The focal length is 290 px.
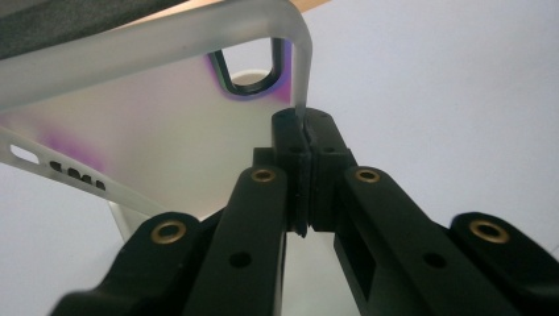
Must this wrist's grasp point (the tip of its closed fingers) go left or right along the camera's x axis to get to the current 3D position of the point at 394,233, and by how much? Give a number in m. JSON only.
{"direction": "right", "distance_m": 0.020}

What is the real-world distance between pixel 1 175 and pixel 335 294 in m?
0.26

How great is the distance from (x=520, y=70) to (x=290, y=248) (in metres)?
0.29

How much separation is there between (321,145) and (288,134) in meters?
0.01

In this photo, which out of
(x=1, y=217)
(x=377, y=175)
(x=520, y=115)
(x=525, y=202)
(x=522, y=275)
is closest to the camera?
(x=522, y=275)

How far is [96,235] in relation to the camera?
0.655ft

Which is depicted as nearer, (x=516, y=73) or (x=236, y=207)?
(x=236, y=207)

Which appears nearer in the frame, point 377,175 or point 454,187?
point 377,175

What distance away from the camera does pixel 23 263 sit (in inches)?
7.46

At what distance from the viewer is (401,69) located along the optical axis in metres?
0.28

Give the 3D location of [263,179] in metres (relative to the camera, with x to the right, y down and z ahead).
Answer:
(-0.005, 0.006, 0.080)

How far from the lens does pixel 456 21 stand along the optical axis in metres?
0.31

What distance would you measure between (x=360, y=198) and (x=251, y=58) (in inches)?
9.04

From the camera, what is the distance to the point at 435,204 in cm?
22.4

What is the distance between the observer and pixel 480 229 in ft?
0.21

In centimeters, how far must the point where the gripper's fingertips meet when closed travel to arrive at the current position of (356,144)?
14.7

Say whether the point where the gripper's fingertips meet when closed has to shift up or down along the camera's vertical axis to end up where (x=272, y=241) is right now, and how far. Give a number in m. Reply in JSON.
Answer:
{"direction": "down", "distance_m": 0.022}

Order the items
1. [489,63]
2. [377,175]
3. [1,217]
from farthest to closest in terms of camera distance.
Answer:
1. [489,63]
2. [1,217]
3. [377,175]

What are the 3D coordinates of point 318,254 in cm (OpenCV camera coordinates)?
(2.7, 6.8, 20.1)

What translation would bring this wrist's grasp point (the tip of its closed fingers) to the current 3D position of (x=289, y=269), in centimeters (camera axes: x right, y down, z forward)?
(0.2, 8.1, 8.9)

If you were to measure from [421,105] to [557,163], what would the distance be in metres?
0.12

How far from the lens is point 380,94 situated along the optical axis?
0.865ft

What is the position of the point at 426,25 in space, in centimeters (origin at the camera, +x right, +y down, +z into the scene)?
(15.6, -14.1, 30.2)

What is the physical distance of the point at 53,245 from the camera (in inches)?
7.69

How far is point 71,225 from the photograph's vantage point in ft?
0.66

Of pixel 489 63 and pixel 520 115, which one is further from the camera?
pixel 489 63

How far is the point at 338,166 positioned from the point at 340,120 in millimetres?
168
